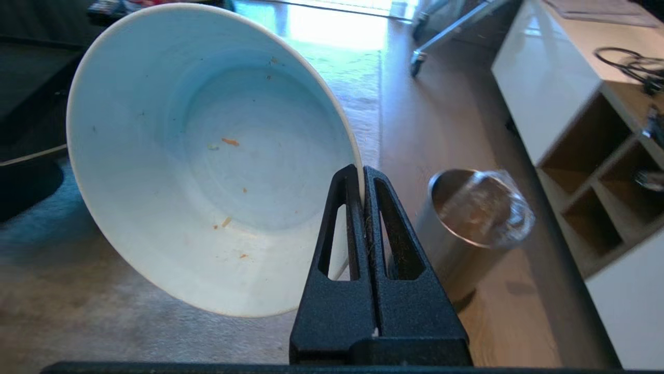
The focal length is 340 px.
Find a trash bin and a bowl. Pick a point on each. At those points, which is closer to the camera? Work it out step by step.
Trash bin: pixel (475, 221), depth ≈ 71.8 cm
Bowl: pixel (210, 139), depth ≈ 17.2 cm
Comparison: 17.2 < 71.8
Answer: bowl
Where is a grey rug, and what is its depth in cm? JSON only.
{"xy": [84, 310], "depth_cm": 74.0}
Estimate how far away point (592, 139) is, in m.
0.927
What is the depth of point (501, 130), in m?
1.323
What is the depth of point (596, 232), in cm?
88.8
